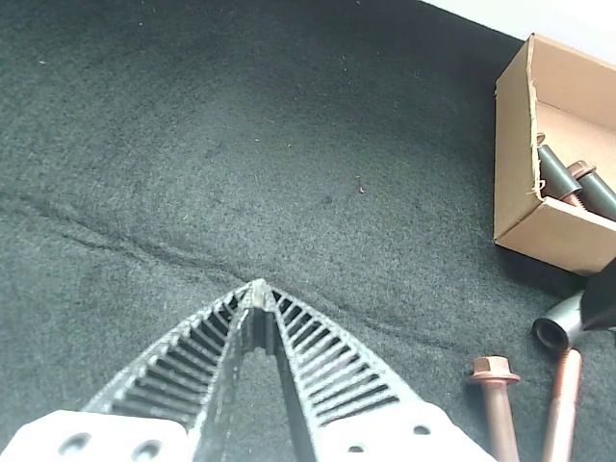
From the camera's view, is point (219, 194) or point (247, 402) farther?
point (219, 194)

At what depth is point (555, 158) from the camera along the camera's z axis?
0.255 m

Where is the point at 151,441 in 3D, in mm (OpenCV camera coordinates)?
(-25, 36, 73)

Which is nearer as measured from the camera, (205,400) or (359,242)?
(205,400)

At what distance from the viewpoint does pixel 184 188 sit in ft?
0.655

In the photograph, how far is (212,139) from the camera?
22.0 cm

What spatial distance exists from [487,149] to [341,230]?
0.124 m

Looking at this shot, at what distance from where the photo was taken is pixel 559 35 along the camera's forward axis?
375 mm

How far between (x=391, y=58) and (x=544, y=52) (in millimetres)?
101

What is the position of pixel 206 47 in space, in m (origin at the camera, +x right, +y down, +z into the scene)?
(-0.054, -0.103, 0.256)

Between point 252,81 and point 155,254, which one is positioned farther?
point 252,81

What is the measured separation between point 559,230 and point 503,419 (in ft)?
0.309

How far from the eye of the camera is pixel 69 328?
155mm

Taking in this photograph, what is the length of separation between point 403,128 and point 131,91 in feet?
0.502

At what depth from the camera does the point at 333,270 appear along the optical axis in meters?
0.196

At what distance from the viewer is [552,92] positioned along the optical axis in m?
0.310

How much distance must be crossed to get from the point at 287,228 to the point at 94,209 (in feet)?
0.269

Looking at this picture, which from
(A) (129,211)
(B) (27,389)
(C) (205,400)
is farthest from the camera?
(A) (129,211)

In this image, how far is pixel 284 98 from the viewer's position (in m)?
0.249

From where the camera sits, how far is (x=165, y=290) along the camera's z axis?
0.172 metres

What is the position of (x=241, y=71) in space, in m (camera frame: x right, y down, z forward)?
(-0.034, -0.088, 0.252)

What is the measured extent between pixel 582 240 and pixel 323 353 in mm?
170

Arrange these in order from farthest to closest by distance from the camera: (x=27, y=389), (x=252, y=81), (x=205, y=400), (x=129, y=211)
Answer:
1. (x=252, y=81)
2. (x=129, y=211)
3. (x=27, y=389)
4. (x=205, y=400)
